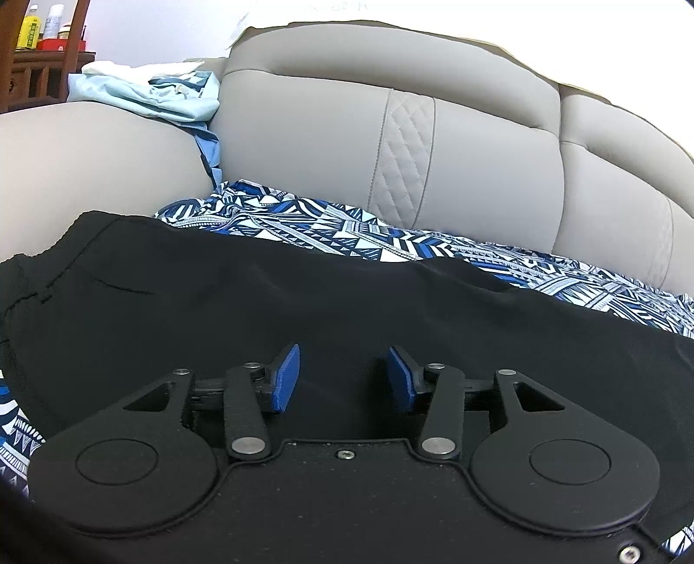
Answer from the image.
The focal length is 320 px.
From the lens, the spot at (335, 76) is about 49.4 cm away.
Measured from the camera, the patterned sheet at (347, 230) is 38.1 cm away.
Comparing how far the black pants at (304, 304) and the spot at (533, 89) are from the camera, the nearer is the black pants at (304, 304).
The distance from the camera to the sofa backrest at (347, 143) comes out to 48.0 cm.
